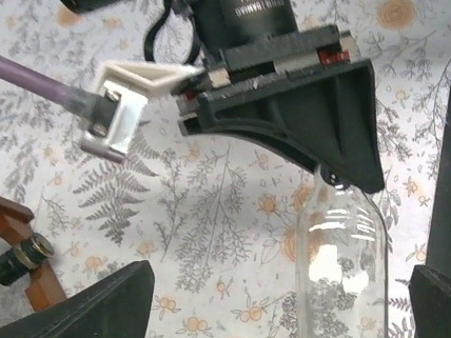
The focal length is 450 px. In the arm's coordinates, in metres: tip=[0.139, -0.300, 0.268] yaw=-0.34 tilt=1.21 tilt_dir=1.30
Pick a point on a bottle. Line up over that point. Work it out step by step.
Bottle: at (341, 231)
Where the gripper would land: (347, 333)
Error right in the picture ≈ 0.009 m
Error up in the picture ≈ 0.054 m
Picture right, in the arm's axes = (cos(yaw), sin(yaw)) = (cos(-0.34), sin(-0.34)) = (0.943, -0.333)
Picture up, in the arm's axes = (-sin(yaw), cos(yaw)) = (0.333, 0.943)
Move = error right · picture right + error up · picture up = 0.009 · (0.943, -0.333) + 0.054 · (0.333, 0.943) = (0.026, 0.048) m
Goal = tip + move = (0.139, -0.300) + (0.026, 0.048) = (0.165, -0.252) m
Length of the move = √(0.026² + 0.048²) = 0.055 m
Lined up before the move (within 0.02 m)? 0.055 ≥ 0.02, so no
